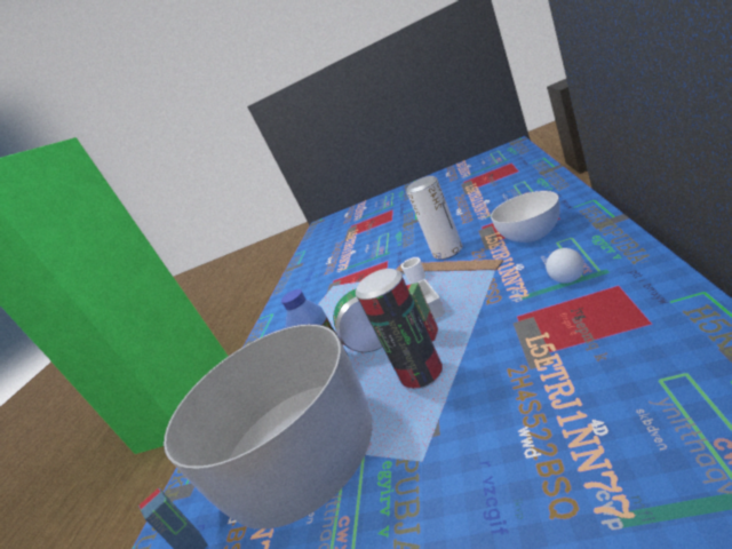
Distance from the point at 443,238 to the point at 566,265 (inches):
9.3
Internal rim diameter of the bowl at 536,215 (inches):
3.8
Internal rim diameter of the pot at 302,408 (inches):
7.7
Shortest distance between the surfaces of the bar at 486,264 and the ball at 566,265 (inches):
3.7
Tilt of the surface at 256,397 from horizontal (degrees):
83
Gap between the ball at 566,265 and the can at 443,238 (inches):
7.7
